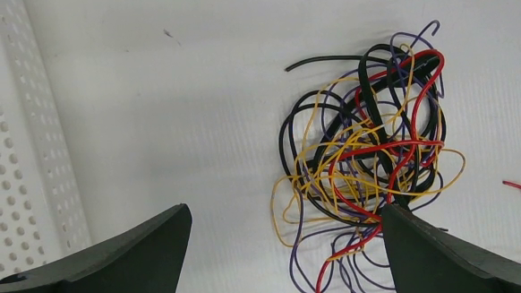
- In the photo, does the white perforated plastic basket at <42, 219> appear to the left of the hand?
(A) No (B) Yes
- B
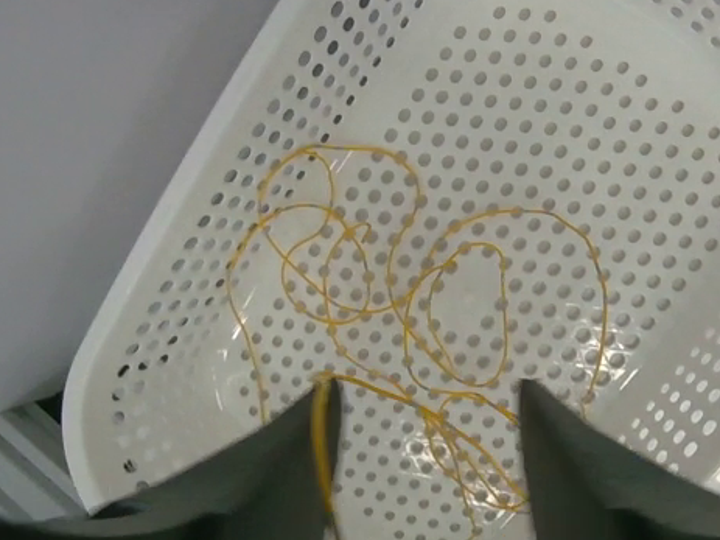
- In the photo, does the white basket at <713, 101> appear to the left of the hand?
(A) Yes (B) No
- B
